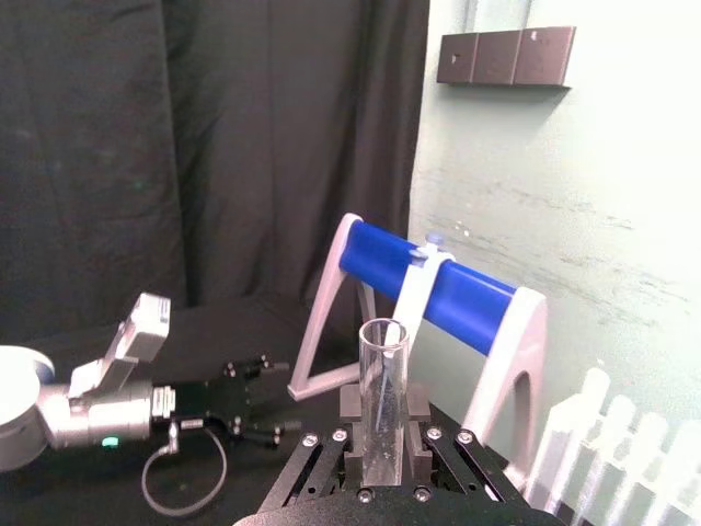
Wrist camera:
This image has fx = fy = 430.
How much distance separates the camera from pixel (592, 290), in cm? Depth: 73.0 cm.
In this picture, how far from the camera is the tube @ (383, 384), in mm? 136 mm from the camera.
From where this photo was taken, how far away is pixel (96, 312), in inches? Pixel (96, 312) sits about 30.7 in away.
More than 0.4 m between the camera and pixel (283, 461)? yes
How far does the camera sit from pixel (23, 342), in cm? I'd say 73.2 cm.
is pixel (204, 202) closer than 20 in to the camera no
